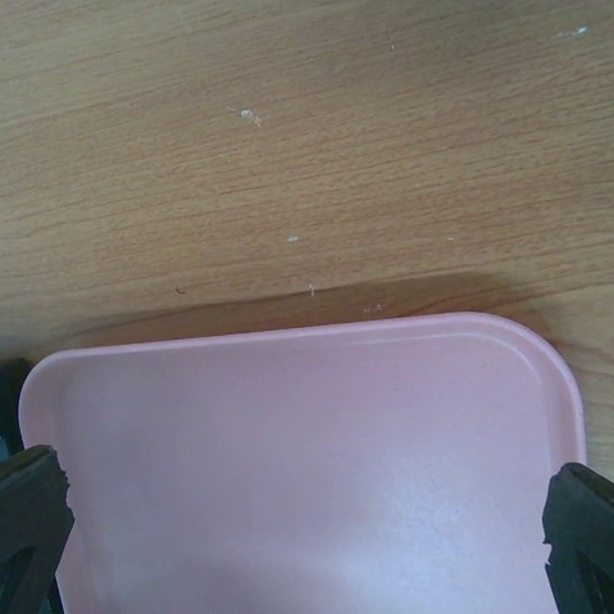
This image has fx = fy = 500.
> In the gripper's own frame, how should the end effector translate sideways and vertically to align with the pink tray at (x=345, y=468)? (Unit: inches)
Right: 0.5 in, down: 2.6 in
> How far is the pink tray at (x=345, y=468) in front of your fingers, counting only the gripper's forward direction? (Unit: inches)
3.0 in
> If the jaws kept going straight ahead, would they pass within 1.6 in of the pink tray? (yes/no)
No
